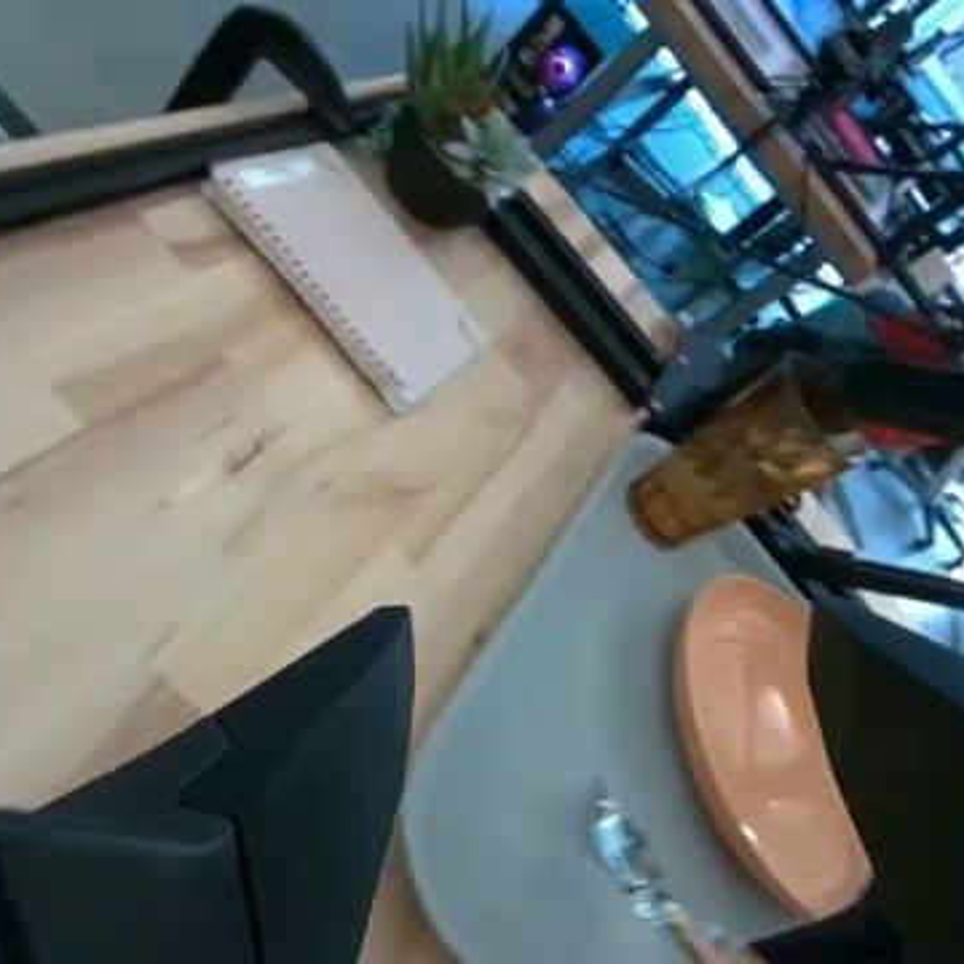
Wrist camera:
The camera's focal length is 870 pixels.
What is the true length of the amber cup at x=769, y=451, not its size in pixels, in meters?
Around 0.169 m, longest side.
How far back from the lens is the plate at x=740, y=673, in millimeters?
About 651 mm.
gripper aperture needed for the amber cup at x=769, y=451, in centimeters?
Around 7.7 cm across.
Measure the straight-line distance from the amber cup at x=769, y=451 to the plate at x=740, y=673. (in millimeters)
The distance is about 172 mm.
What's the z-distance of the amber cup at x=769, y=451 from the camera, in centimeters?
I'd estimate 60.3 cm.
